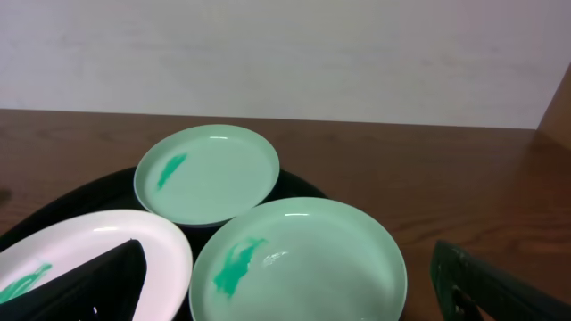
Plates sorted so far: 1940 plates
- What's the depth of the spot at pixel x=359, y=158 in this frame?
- 47.4cm
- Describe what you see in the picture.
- Pale plates with green markings sit on a round black item on a dark brown wooden surface, with a plain light wall behind and dark gripper jaws at both sides.
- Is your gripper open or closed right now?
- Wide open
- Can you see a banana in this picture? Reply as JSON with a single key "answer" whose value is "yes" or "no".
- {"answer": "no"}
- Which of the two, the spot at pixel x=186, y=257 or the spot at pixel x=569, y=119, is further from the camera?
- The spot at pixel x=569, y=119
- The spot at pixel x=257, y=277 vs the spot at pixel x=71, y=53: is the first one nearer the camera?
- Yep
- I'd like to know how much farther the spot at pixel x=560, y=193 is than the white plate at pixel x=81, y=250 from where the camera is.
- 11.0cm
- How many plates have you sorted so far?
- I have sorted 1940 plates so far.
